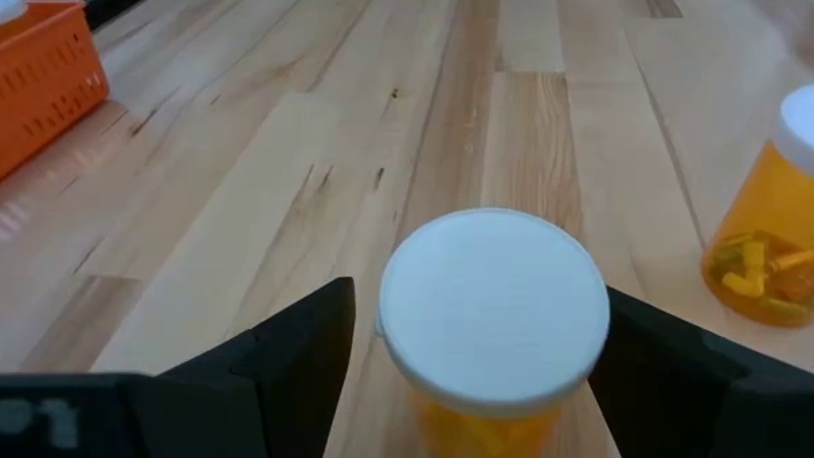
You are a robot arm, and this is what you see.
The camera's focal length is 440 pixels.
In the image, does the pill bottle at (778, 254) appear to the left of the gripper? Return a boolean. false
quick one: does the basket at (50, 83) have to move left or right to line up with the gripper? right
Hey, is the white cap at (494, 301) at most 5.7 cm away from the gripper's fingertips if you measure in a straight line? Return a boolean. true
